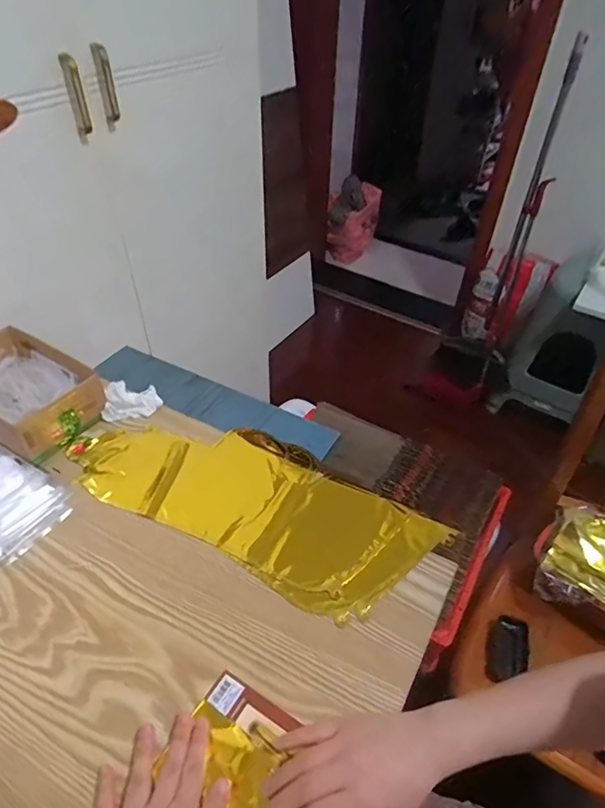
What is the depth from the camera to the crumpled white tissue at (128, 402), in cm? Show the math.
Edge pixels: (105, 402), (163, 402)
Physical size across the view ≈ 7.9 cm
Apparent size = 163 − 105 = 58 px
Focal length ≈ 490 px
Distance from the camera = focal length × physical size ÷ apparent size = 490 × 7.9 ÷ 58 = 66.7 cm
